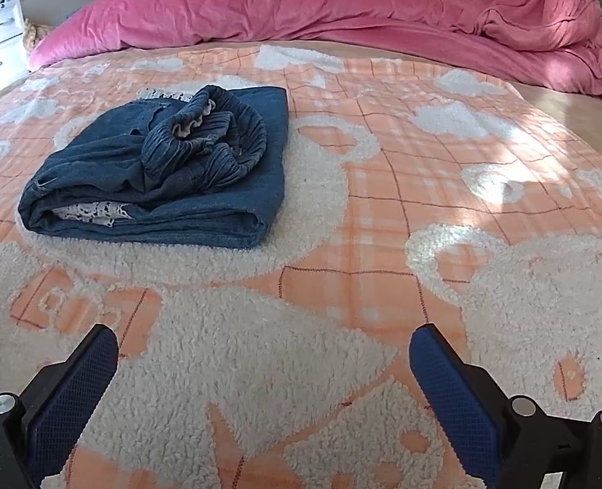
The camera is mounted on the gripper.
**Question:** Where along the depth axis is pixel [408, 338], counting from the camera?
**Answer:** It's about 16.8 centimeters away.

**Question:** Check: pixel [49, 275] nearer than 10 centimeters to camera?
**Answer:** nope

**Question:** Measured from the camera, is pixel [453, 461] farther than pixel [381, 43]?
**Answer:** nope

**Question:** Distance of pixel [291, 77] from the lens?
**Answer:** 47.6 centimeters.

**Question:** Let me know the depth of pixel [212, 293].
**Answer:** Estimated at 19.1 centimeters.

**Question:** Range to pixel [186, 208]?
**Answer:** Pixel [186, 208] sits about 21.0 centimeters away.

